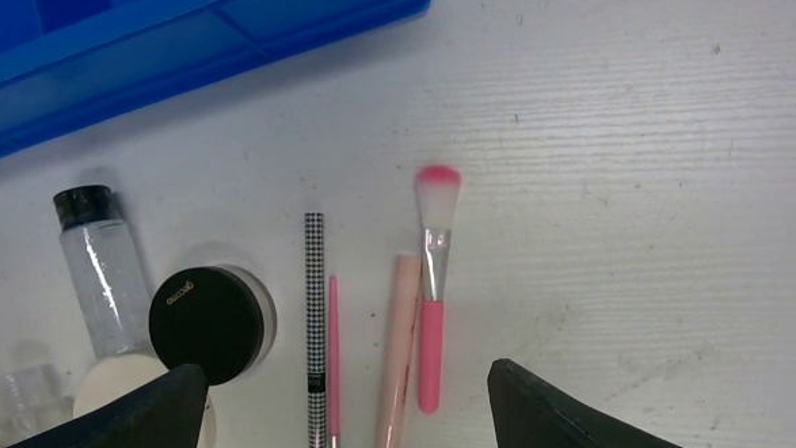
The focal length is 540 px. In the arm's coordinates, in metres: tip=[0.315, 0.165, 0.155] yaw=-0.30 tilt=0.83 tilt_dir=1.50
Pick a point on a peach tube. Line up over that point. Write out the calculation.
Peach tube: at (396, 374)
Spot straight below the gripper: (414, 321)
Offset right in the picture ~ -0.009 m
Offset up in the picture ~ -0.027 m
Picture right, in the arm's axes = (cos(yaw), sin(yaw)) = (cos(-0.30), sin(-0.30)) = (0.955, -0.296)
Picture up, in the arm's axes = (-sin(yaw), cos(yaw)) = (0.296, 0.955)
Move = offset right * picture right + offset up * picture up = -0.009 * (0.955, -0.296) + (-0.027) * (0.296, 0.955) = (-0.017, -0.023) m
Target = tip + move = (0.315, 0.165) + (-0.017, -0.023) = (0.298, 0.142) m
Distance to move = sqrt((-0.017)**2 + (-0.023)**2) = 0.029 m
Lined up already (within 0.02 m)? 0.029 >= 0.02, so no
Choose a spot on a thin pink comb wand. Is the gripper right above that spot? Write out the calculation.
Thin pink comb wand: at (334, 360)
Spot straight below the gripper: (414, 321)
Offset right in the picture ~ -0.043 m
Offset up in the picture ~ -0.022 m
Picture right, in the arm's axes = (cos(yaw), sin(yaw)) = (cos(-0.30), sin(-0.30)) = (0.955, -0.296)
Picture up, in the arm's axes = (-sin(yaw), cos(yaw)) = (0.296, 0.955)
Move = offset right * picture right + offset up * picture up = -0.043 * (0.955, -0.296) + (-0.022) * (0.296, 0.955) = (-0.048, -0.008) m
Target = tip + move = (0.315, 0.165) + (-0.048, -0.008) = (0.267, 0.157) m
Distance to move = sqrt((-0.048)**2 + (-0.008)**2) = 0.049 m
Lined up (within 0.02 m)? 0.049 >= 0.02, so no
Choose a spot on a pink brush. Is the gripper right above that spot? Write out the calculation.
Pink brush: at (433, 292)
Spot straight below the gripper: (414, 321)
Offset right in the picture ~ 0.009 m
Offset up in the picture ~ 0.014 m
Picture right, in the arm's axes = (cos(yaw), sin(yaw)) = (cos(-0.30), sin(-0.30)) = (0.955, -0.296)
Picture up, in the arm's axes = (-sin(yaw), cos(yaw)) = (0.296, 0.955)
Move = offset right * picture right + offset up * picture up = 0.009 * (0.955, -0.296) + 0.014 * (0.296, 0.955) = (0.013, 0.011) m
Target = tip + move = (0.315, 0.165) + (0.013, 0.011) = (0.328, 0.176) m
Distance to move = sqrt(0.013**2 + 0.011**2) = 0.017 m
Lined up (within 0.02 m)? 0.017 < 0.02, so yes
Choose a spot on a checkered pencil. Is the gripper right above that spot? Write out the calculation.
Checkered pencil: at (316, 333)
Spot straight below the gripper: (414, 321)
Offset right in the picture ~ -0.051 m
Offset up in the picture ~ -0.006 m
Picture right, in the arm's axes = (cos(yaw), sin(yaw)) = (cos(-0.30), sin(-0.30)) = (0.955, -0.296)
Picture up, in the arm's axes = (-sin(yaw), cos(yaw)) = (0.296, 0.955)
Move = offset right * picture right + offset up * picture up = -0.051 * (0.955, -0.296) + (-0.006) * (0.296, 0.955) = (-0.050, 0.009) m
Target = tip + move = (0.315, 0.165) + (-0.050, 0.009) = (0.265, 0.174) m
Distance to move = sqrt((-0.050)**2 + 0.009**2) = 0.051 m
Lined up (within 0.02 m)? 0.051 >= 0.02, so no
